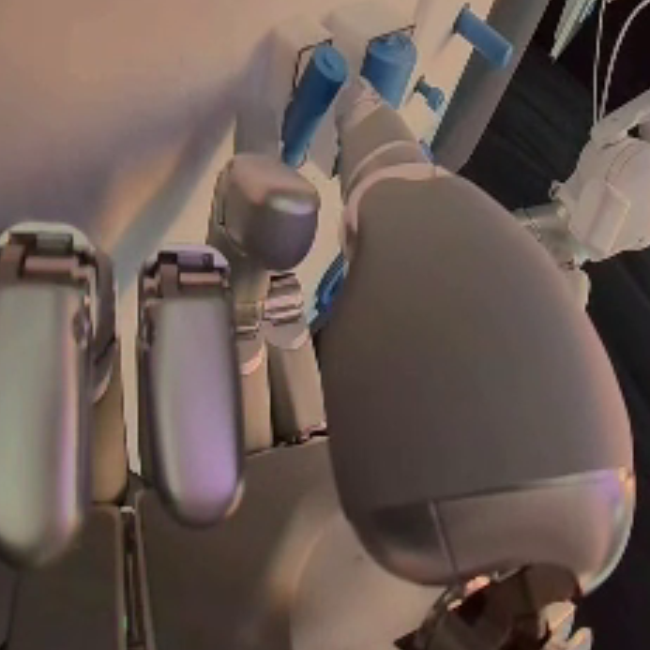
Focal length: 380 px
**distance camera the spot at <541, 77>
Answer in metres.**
That's 1.686 meters.

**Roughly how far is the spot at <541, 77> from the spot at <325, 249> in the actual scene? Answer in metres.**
The distance is about 2.084 meters.

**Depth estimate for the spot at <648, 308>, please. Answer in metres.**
1.277 meters.

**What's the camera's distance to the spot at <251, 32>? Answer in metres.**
Estimated at 0.107 meters.

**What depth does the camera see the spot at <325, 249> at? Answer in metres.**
About 0.318 meters.

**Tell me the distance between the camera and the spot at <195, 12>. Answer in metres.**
About 0.088 meters from the camera.

